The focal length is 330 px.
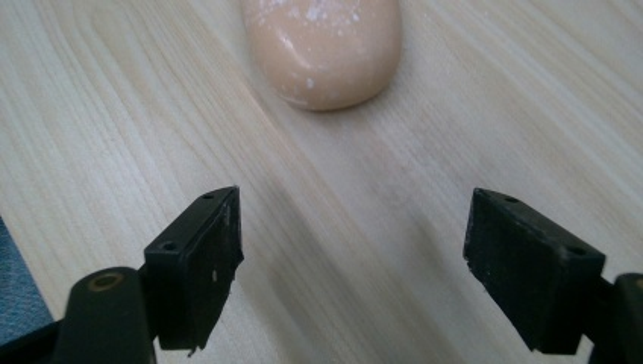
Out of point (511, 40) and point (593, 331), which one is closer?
point (593, 331)

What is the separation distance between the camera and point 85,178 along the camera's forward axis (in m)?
0.13

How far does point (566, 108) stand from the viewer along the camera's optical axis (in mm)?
129

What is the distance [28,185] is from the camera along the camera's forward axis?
128mm

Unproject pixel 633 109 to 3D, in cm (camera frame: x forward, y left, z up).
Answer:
(12.8, -12.2, 2.8)

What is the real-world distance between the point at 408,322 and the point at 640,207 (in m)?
0.10

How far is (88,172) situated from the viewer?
12.9cm

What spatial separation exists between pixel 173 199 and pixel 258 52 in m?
0.06

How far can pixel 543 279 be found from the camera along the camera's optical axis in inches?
2.55

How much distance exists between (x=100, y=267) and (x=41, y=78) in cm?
8.5

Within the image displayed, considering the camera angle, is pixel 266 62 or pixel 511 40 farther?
pixel 511 40

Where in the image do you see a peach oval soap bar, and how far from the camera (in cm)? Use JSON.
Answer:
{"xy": [323, 50], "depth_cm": 10.7}

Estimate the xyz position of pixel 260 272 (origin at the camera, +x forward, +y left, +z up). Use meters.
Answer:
(0.120, 0.022, -0.033)

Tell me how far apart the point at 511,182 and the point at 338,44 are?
82 millimetres

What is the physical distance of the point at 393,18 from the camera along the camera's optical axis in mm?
113

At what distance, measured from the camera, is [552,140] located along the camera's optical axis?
127 mm

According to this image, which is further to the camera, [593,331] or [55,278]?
[55,278]

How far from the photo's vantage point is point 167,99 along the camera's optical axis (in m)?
0.13
